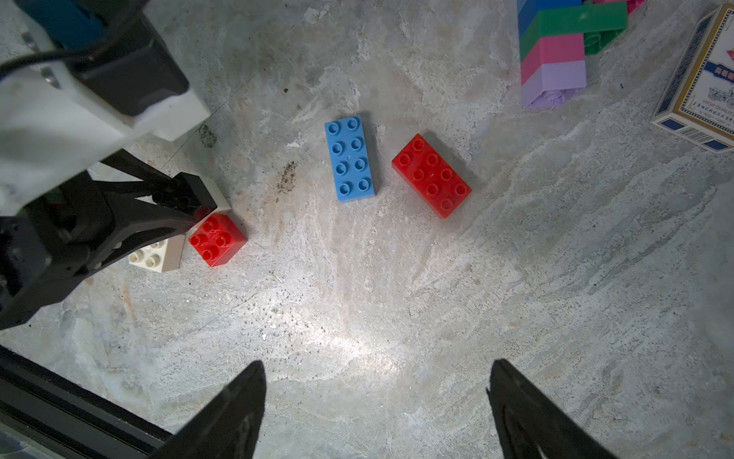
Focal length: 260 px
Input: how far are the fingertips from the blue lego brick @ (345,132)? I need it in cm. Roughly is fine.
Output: 17
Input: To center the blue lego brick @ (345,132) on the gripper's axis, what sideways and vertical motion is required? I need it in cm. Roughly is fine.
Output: 3 to the left and 6 up
